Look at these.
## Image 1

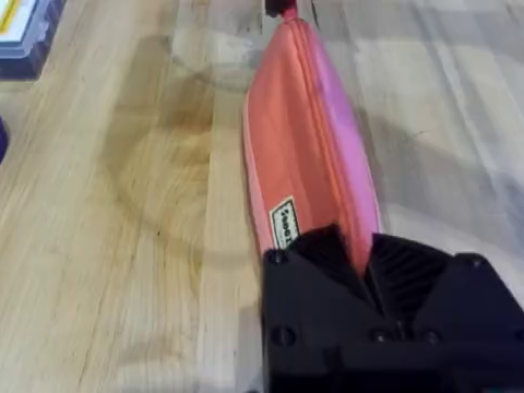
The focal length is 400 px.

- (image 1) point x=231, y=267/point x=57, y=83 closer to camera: point x=231, y=267
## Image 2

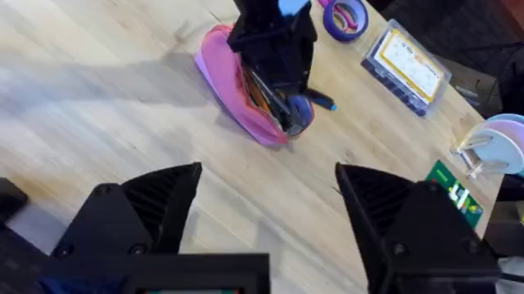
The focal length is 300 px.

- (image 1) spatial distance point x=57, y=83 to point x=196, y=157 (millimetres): 156
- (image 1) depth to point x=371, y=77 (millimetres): 386
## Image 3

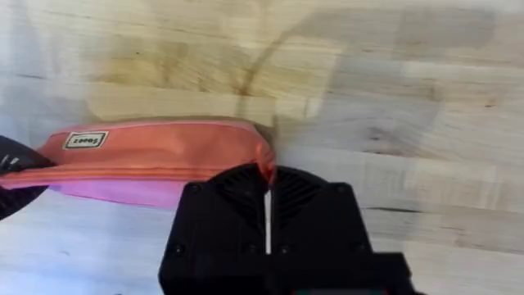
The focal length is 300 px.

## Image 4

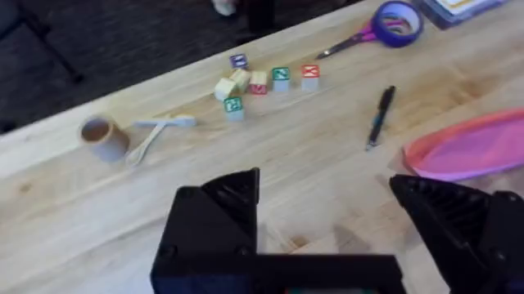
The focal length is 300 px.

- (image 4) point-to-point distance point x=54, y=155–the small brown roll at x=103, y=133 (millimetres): 110
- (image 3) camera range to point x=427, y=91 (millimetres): 280
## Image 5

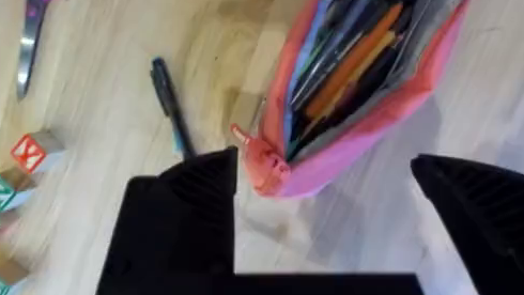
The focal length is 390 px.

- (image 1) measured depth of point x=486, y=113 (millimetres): 366
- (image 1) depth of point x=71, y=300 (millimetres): 253
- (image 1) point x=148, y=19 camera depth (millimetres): 419
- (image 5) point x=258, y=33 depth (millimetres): 357
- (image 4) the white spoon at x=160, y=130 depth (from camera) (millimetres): 528
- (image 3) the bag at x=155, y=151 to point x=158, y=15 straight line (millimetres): 140
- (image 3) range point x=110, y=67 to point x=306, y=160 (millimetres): 221
